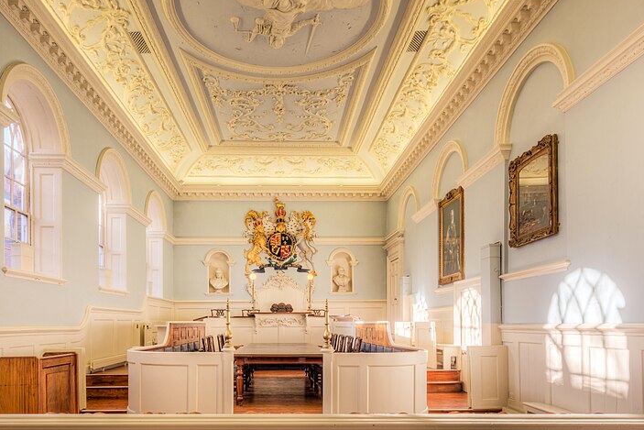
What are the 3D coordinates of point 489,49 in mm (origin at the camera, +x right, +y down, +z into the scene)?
(2480, -2457, 9196)

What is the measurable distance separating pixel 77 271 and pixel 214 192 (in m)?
10.0

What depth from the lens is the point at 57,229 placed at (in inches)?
356

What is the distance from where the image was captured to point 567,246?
7.18 m

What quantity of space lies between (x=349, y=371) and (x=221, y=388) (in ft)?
5.11

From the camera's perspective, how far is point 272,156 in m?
19.1

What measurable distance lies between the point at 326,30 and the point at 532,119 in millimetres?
4222

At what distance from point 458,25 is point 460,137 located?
7.87ft

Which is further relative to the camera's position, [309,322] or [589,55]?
[309,322]

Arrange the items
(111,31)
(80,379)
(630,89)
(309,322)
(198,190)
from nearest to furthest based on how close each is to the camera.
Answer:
(630,89) < (80,379) < (111,31) < (309,322) < (198,190)

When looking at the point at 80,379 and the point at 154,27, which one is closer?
the point at 80,379

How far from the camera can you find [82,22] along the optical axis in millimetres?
8868

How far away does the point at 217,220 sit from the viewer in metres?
20.1

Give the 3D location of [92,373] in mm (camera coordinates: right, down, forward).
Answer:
(-3904, 2698, 10292)

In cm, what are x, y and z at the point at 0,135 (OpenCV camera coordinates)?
(-385, -95, 704)

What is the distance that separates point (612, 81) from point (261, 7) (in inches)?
222

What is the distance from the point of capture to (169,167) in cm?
1793

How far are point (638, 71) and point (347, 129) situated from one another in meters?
11.3

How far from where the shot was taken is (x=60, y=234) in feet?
29.7

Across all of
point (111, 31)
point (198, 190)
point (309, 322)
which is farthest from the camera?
point (198, 190)

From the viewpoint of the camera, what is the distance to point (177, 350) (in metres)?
8.04

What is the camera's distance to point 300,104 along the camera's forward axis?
14.8 metres
